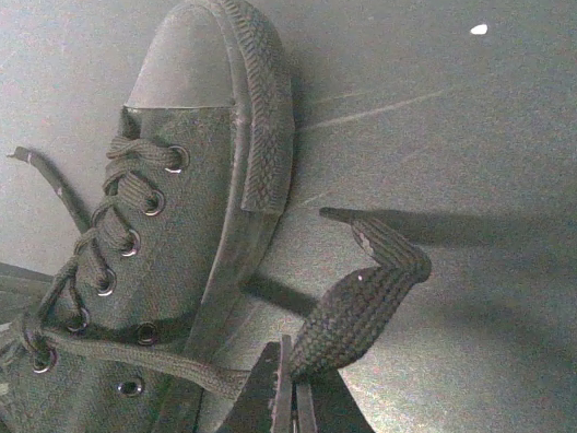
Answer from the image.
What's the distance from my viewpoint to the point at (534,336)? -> Around 12.0 centimeters.
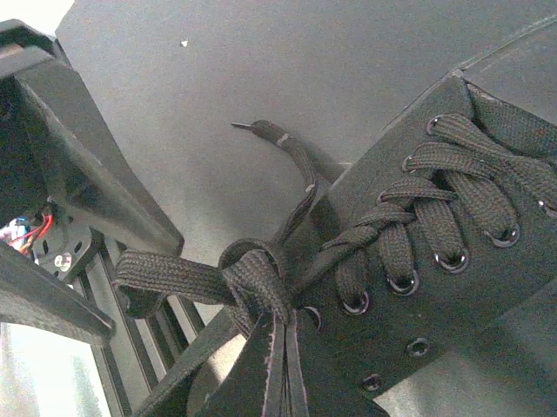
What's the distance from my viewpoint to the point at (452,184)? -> Around 10.8 centimeters.
